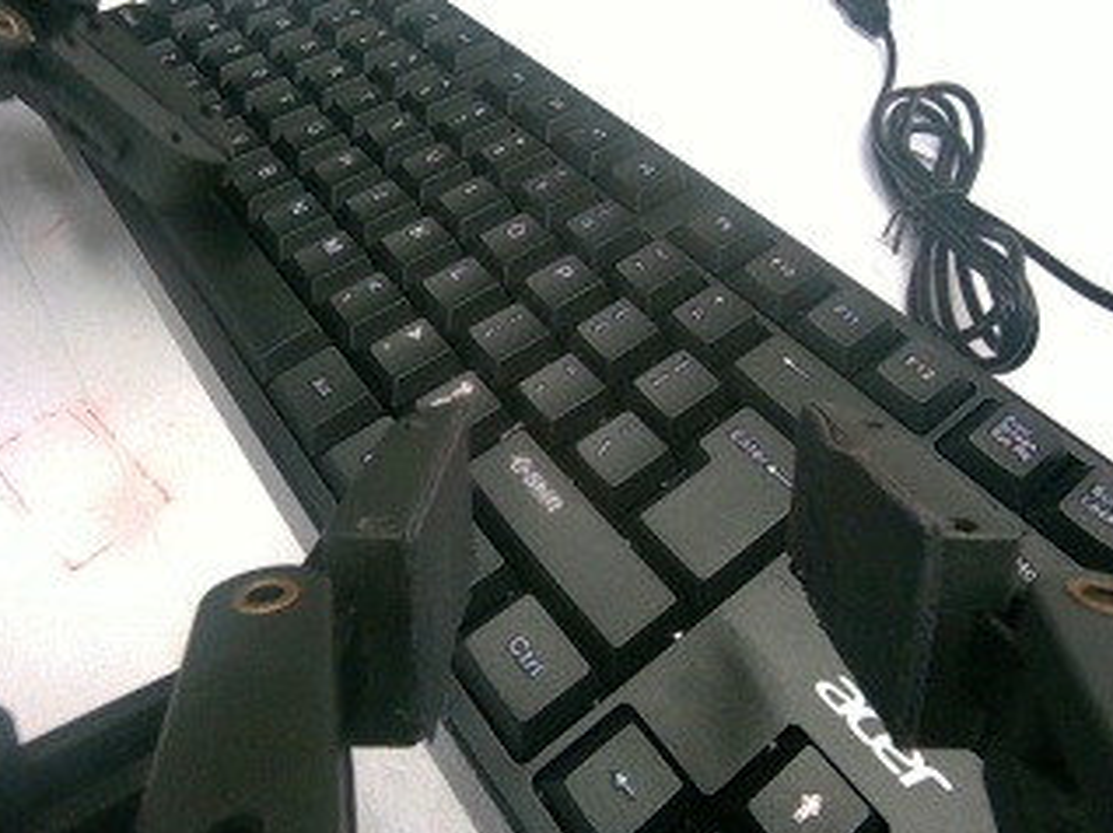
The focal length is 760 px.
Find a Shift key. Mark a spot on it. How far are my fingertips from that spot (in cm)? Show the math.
Where the fingertips would meet: at (625, 463), depth ≈ 11.2 cm
Shift key: at (596, 586), depth ≈ 13.1 cm
Forward = object depth - fingertip depth = 13.1 - 11.2 = 1.9 cm
Right of the fingertips ≈ -0.3 cm
Down from the fingertips ≈ 2.2 cm
Straight-line distance = sqrt(forward^2 + right^2 + down^2) = sqrt(1.9^2 + (-0.3)^2 + 2.2^2) = 2.9 cm
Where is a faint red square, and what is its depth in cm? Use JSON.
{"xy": [64, 474], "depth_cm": 16.9}
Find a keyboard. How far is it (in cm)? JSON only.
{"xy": [449, 243], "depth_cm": 18.2}
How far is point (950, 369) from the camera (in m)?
0.154
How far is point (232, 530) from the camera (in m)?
0.161
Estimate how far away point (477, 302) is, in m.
0.171
